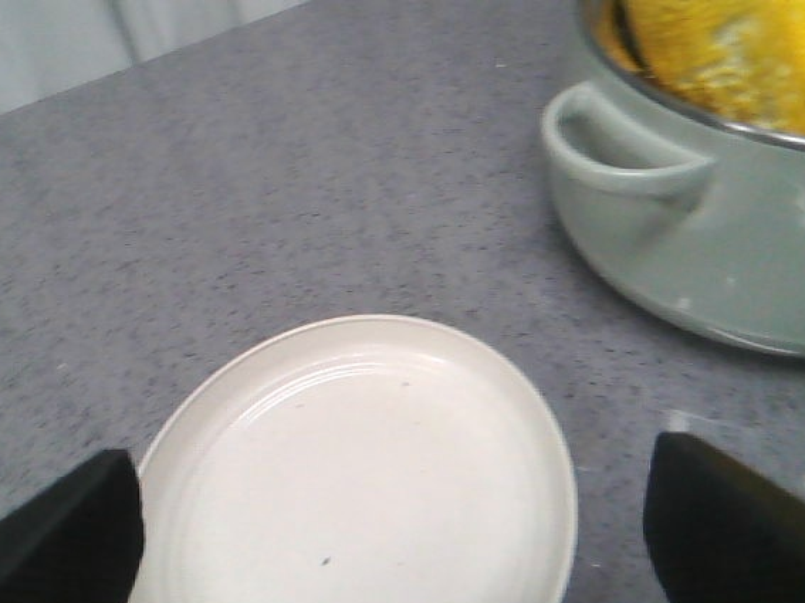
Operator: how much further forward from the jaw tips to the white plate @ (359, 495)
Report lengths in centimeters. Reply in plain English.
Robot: Moving straight along its axis, the tool tip reaches the level of the white plate @ (359, 495) after 16.5 cm.
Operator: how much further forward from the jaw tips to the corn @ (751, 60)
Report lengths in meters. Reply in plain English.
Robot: Along the tool axis, the corn @ (751, 60) sits beyond the tool tip by 0.181 m.
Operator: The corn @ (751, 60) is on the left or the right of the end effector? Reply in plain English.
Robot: Horizontally, the corn @ (751, 60) is offset from the gripper to the right.
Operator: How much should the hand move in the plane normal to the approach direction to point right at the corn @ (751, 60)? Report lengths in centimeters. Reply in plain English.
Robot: The in-plane displacement from the gripper axis to the corn @ (751, 60) amounts to 13.8 cm to the right and 6.1 cm up.
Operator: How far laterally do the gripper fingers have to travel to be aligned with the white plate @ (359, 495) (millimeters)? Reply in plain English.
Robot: In the left-right direction, the white plate @ (359, 495) is displaced from the claw by 13 mm to the left.
